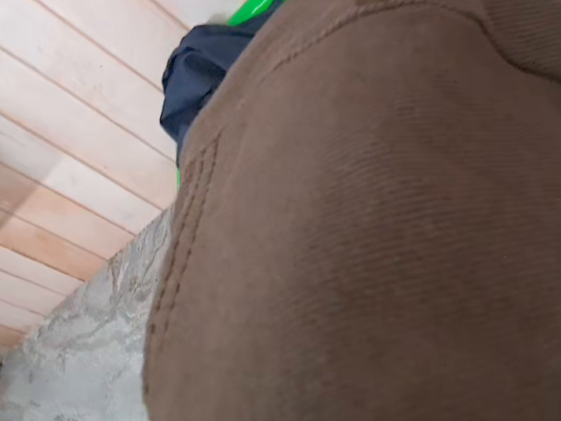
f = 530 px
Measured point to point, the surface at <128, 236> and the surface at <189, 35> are 14 inches apart.
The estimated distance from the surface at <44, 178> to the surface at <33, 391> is 13 inches.
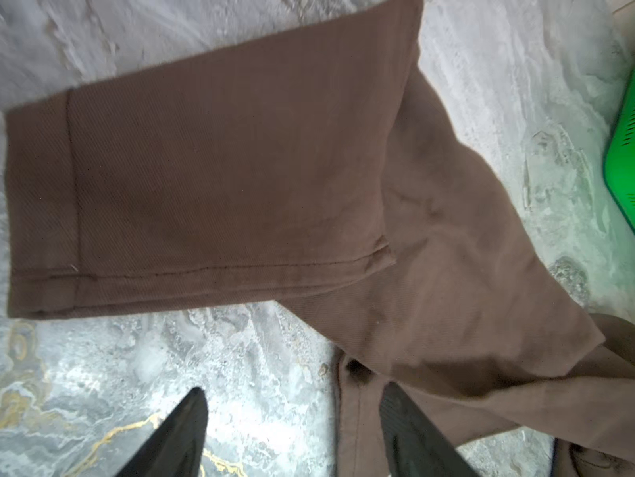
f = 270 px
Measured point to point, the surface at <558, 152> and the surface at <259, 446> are 16 inches apart.
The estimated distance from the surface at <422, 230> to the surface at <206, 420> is 7 inches.
